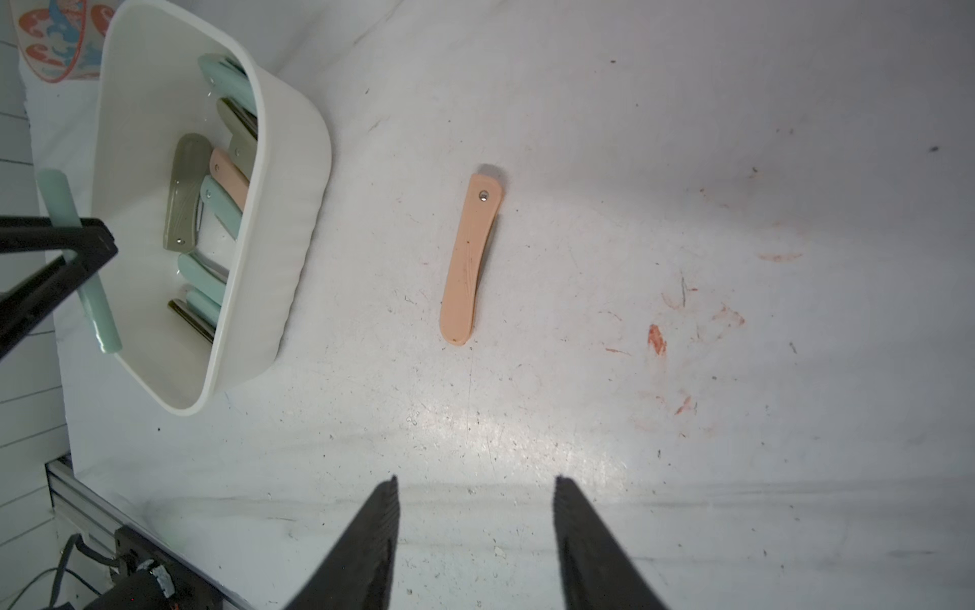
Homework: in the wrist camera image, how far above or below the gripper axis is the peach folding knife? Measure in inches.
Answer:
0.7 up
Tell me how much farther the gripper must advance to line up with the peach folding knife. Measure in inches.
Answer:
5.3
